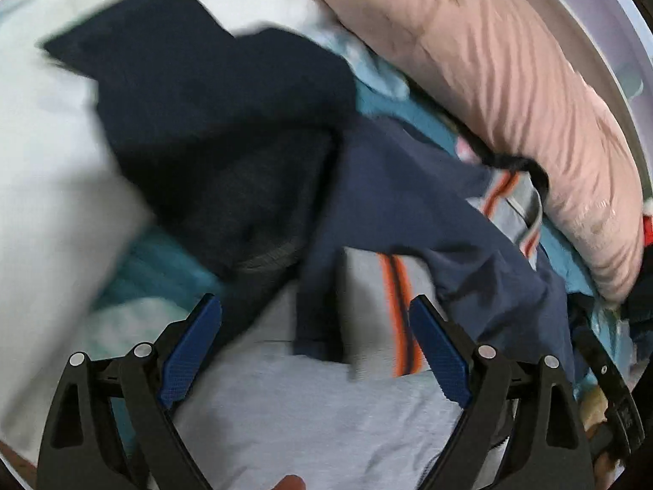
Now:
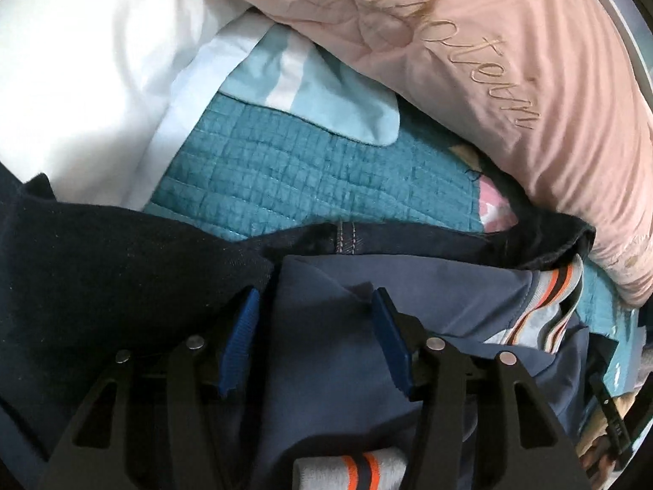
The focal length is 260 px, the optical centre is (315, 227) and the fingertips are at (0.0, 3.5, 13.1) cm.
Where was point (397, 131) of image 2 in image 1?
[407, 95]
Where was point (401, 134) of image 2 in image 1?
[409, 99]
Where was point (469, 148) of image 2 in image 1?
[449, 116]
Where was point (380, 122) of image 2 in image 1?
[397, 88]
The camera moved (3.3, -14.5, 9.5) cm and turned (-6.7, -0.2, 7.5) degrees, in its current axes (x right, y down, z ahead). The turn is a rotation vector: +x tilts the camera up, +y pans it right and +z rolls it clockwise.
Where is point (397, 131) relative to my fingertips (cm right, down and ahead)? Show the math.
Same point in image 1: (407, 95)
Lens distortion: too large to triangulate
Depth by eye ≈ 16.6 cm
Right of the camera ≈ 5.7 cm
Down from the camera ≈ -6.6 cm
Offset = (right, down, depth) - fingertips = (5.7, -6.6, 16.6) - (0.0, 3.5, 13.1) = (5.7, -10.1, 3.5) cm
Between the fingers? no
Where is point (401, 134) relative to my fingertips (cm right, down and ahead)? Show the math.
Same point in image 1: (409, 99)
Lens distortion: too large to triangulate
Depth by eye ≈ 18.1 cm
Right of the camera ≈ 6.6 cm
Down from the camera ≈ -7.0 cm
Offset = (right, down, depth) - fingertips = (6.6, -7.0, 18.1) - (0.0, 3.5, 13.1) = (6.6, -10.5, 5.0) cm
Between the fingers? no
